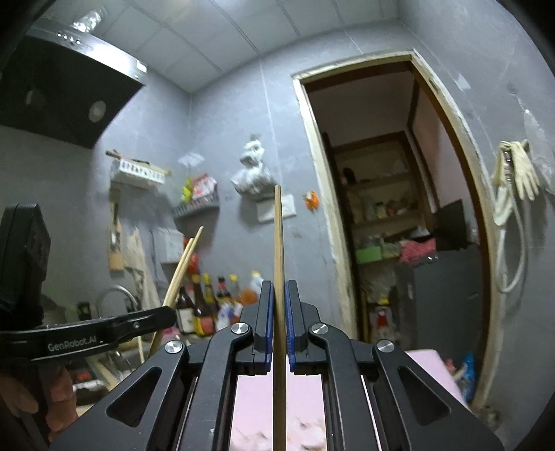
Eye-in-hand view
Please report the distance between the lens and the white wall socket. 92.0 centimetres
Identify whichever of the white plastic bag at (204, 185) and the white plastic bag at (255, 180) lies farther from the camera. the white plastic bag at (204, 185)
